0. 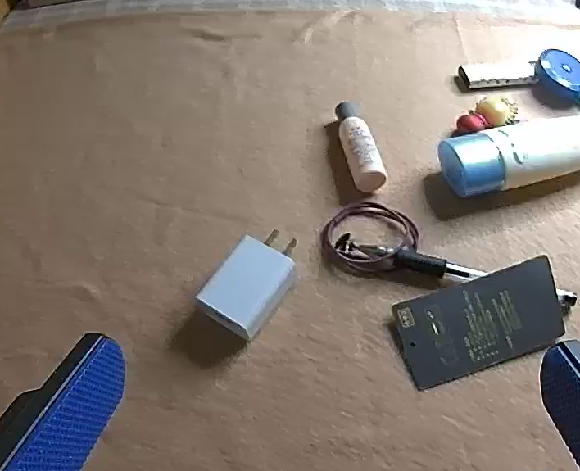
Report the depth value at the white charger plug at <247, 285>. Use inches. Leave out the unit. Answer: 10.6
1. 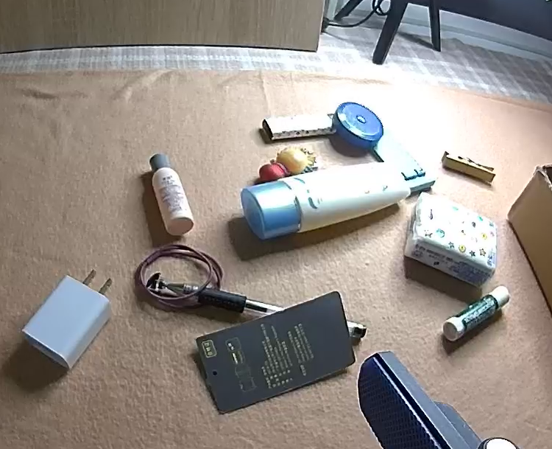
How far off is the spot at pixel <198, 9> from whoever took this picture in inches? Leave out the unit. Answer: 18.4
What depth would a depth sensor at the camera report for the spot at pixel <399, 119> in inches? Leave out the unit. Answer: 18.5
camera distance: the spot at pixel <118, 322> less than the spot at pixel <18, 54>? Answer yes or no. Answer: Yes
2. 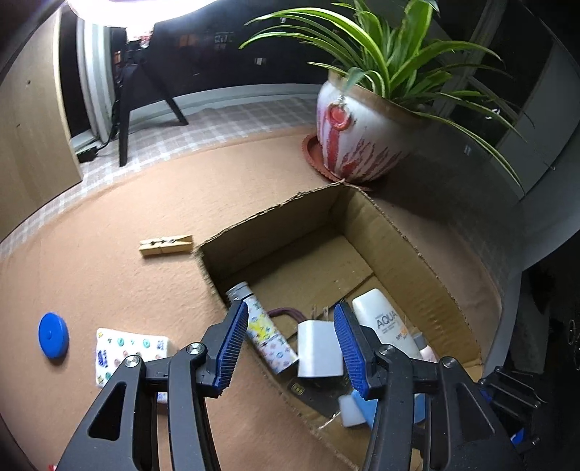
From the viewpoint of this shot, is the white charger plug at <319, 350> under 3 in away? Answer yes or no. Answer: No
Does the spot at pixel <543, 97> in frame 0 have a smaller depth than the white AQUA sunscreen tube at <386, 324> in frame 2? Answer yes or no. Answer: No
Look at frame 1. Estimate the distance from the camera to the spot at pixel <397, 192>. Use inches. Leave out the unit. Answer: 14.5
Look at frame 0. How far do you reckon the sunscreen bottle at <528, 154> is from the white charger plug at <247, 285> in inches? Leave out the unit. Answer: 7.7
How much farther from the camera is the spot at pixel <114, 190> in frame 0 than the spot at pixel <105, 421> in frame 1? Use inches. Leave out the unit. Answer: 4.2
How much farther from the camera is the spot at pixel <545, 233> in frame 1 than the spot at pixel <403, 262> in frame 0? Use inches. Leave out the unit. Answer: 2.7
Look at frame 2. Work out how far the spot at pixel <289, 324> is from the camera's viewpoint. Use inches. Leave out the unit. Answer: 7.6
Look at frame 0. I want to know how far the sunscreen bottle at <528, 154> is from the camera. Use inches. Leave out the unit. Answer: 11.8
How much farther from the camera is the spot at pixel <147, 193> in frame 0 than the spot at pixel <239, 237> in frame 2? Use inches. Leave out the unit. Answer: 6.3
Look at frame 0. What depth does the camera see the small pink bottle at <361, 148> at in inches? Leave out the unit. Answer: 12.6
